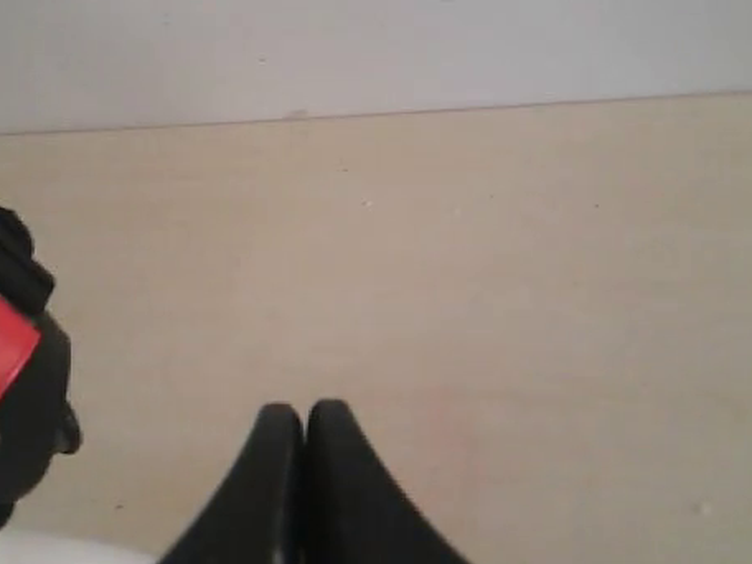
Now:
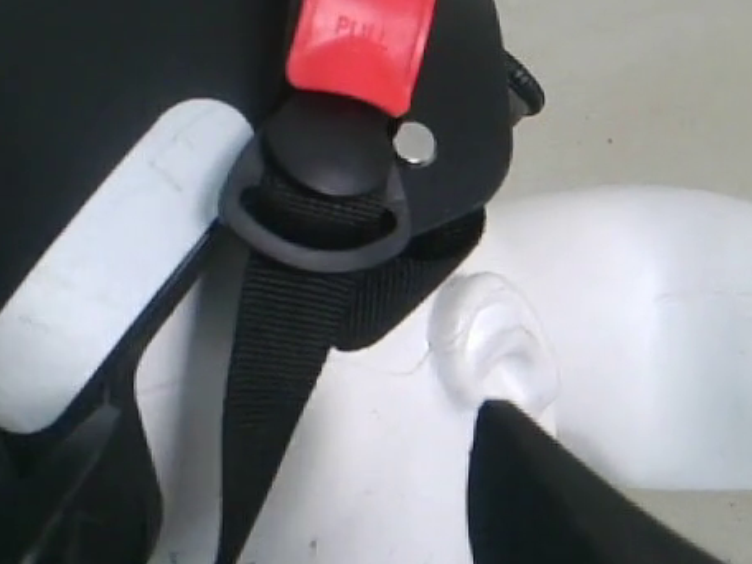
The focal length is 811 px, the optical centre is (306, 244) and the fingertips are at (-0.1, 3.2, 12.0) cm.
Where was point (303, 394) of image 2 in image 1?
out of view
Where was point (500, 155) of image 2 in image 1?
[38, 468]
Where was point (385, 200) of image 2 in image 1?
out of view
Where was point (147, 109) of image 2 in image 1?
out of view
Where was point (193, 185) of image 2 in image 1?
out of view
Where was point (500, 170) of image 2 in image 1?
[35, 479]
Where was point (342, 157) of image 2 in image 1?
out of view
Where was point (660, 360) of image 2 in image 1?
out of view
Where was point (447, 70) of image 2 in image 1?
[25, 396]
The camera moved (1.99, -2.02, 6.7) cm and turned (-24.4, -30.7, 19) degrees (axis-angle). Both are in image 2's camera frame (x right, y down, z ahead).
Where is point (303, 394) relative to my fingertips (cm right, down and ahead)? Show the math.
In image 1: out of view, so can't triangulate
Depth: about 14.0 cm
Right of the camera = (x - centre x) * depth / focal length = (303 - 306) * 14.0 / 811 = -0.1 cm
Down from the camera = (y - centre y) * depth / focal length = (394 - 244) * 14.0 / 811 = 2.6 cm
From the fingertips = (right, down, depth) - fingertips = (-0.1, 2.6, 14.0) - (-0.1, 3.2, 12.0) = (0.0, -0.6, 2.0) cm
Between the fingers? no
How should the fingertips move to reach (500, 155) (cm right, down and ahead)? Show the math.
In image 1: (38, 468)
Lens distortion: too large to triangulate
Depth: about 15.7 cm
Right of the camera = (x - centre x) * depth / focal length = (500 - 306) * 15.7 / 811 = 3.8 cm
Down from the camera = (y - centre y) * depth / focal length = (155 - 244) * 15.7 / 811 = -1.7 cm
From the fingertips = (right, down, depth) - fingertips = (3.8, -1.7, 15.7) - (-0.1, 3.2, 12.0) = (3.9, -4.9, 3.7) cm
Between the fingers? no
